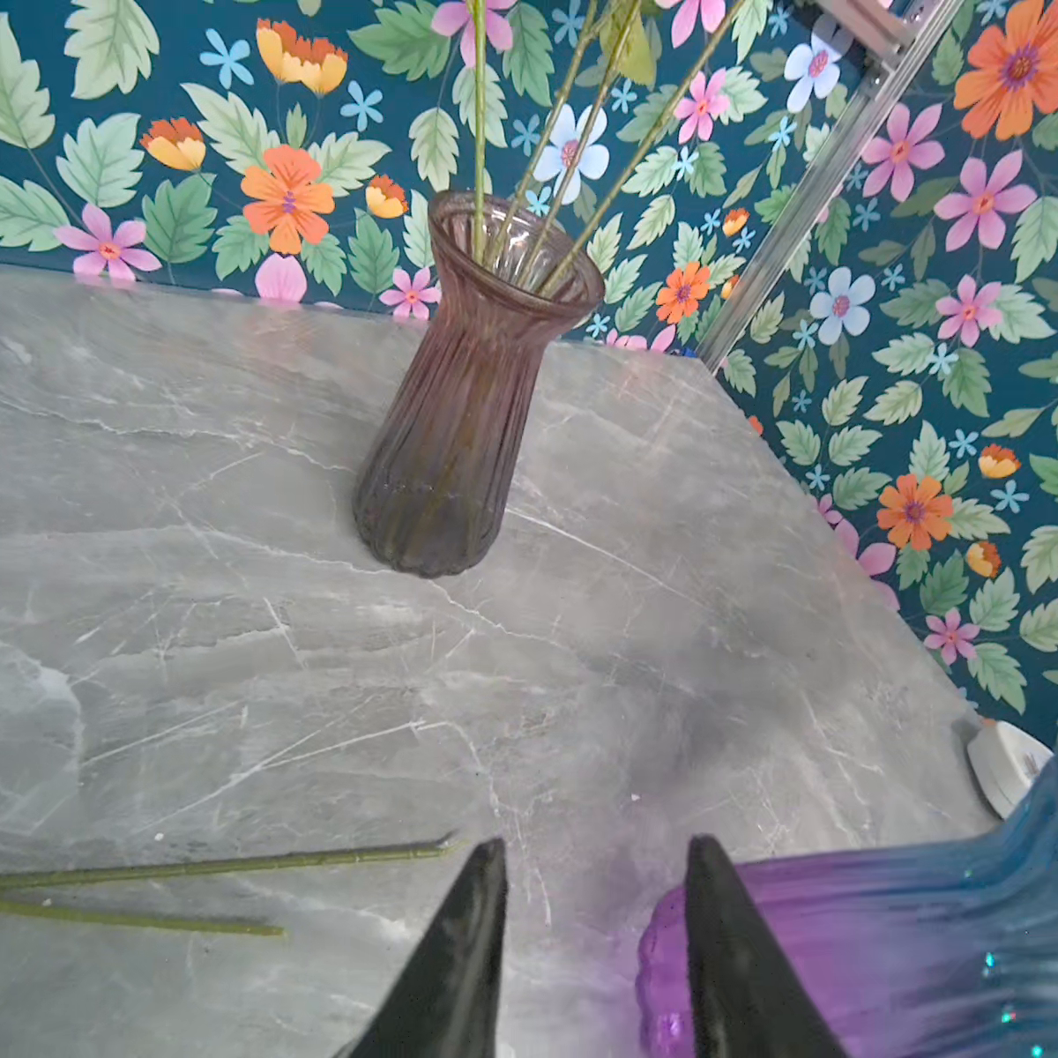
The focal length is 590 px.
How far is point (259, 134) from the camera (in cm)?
45.9
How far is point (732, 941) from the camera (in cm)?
7.0
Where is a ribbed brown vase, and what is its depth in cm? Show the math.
Position in the image: (458, 413)
Opposite edges: (430, 578), (527, 208)
Size in the image = √((527 - 430)² + (578 - 208)²) = 383 px
Real size ≈ 23.3 cm
Distance = focal length × real size / size in the image = 590 × 23.3 / 383 = 35.9 cm
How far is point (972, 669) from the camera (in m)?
0.719
